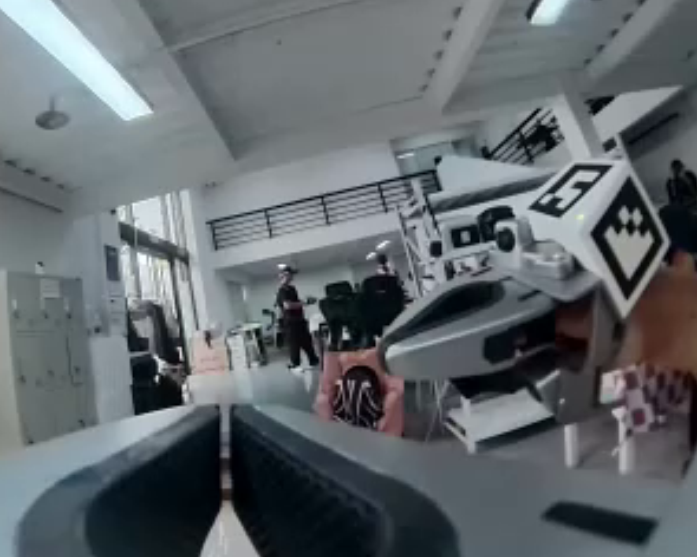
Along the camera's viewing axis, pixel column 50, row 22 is 0.8 metres out.
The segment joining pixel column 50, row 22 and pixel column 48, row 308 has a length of 2.1 metres.
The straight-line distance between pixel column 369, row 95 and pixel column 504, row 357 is 3.1 metres.
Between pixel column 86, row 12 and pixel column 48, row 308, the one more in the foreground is pixel column 86, row 12.
